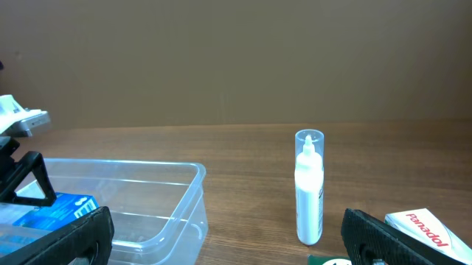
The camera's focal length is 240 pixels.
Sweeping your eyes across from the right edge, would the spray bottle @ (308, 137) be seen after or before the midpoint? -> before
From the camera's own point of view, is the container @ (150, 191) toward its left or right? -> left
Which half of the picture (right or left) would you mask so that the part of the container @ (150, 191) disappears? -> left
